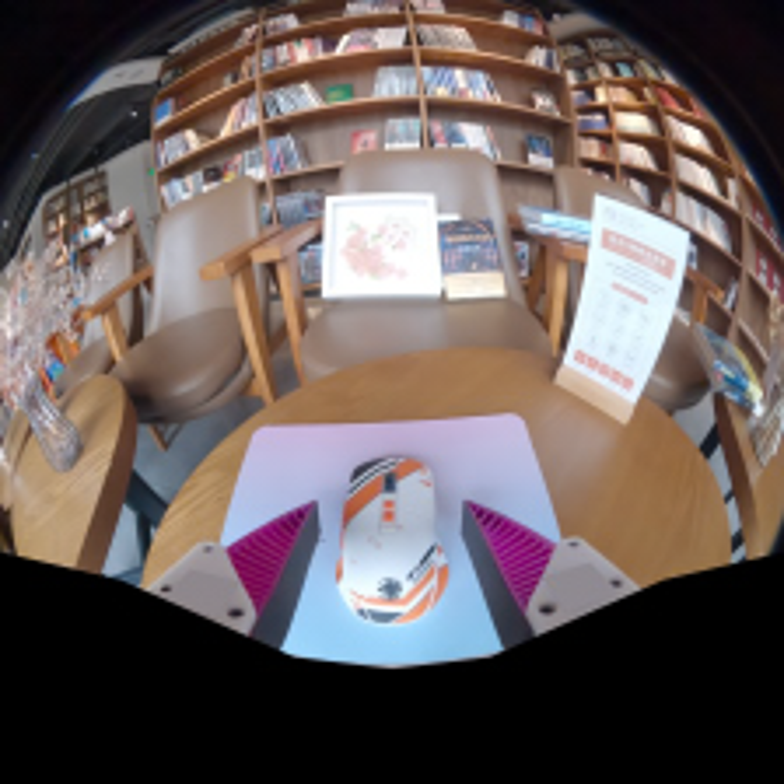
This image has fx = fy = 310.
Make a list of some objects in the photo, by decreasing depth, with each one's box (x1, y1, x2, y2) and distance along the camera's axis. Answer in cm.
- white framed picture: [322, 192, 441, 298]; 70.8 cm
- dark blue book: [438, 220, 500, 276]; 68.7 cm
- brown leather chair: [252, 150, 553, 382]; 60.8 cm
- brown leather chair: [84, 178, 280, 424]; 59.1 cm
- white menu sign: [564, 196, 690, 420]; 20.4 cm
- small wooden table: [144, 350, 732, 584]; 19.7 cm
- white orange computer mouse: [336, 458, 448, 626]; 15.3 cm
- pink blue mouse pad: [220, 413, 560, 665]; 11.8 cm

